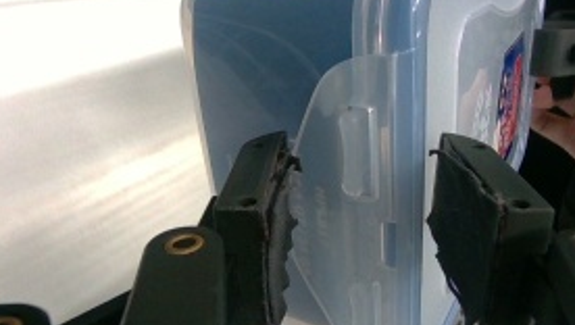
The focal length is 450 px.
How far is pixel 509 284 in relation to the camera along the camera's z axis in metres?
0.076

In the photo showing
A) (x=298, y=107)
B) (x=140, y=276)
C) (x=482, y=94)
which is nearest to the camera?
(x=140, y=276)

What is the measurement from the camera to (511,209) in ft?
0.235

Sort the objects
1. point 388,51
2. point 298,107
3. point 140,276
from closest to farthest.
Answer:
point 140,276 < point 388,51 < point 298,107

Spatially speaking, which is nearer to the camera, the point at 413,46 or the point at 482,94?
the point at 413,46

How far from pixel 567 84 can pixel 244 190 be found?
0.871ft

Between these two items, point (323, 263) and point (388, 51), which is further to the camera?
point (323, 263)

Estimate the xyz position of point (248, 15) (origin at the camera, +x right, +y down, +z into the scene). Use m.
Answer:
(-0.011, -0.044, 0.136)

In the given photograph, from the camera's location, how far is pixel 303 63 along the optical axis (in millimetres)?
125

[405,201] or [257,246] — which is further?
[405,201]

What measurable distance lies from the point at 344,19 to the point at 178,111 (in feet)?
1.269

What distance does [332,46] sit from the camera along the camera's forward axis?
0.113 metres

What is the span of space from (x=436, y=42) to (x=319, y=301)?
9.7 centimetres

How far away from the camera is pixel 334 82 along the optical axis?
0.352 ft

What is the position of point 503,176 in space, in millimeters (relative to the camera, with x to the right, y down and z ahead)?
(41, 3, 83)

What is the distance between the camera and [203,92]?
170 millimetres

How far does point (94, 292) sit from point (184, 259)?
30.4 centimetres

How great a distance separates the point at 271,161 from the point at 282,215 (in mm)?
11

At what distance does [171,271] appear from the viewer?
0.067 metres

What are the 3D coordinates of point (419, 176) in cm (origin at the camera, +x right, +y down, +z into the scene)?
(3.3, 0.3, 11.2)

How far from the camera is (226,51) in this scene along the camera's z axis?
152mm

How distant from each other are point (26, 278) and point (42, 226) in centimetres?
4.0

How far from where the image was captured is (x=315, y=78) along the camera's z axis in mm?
123
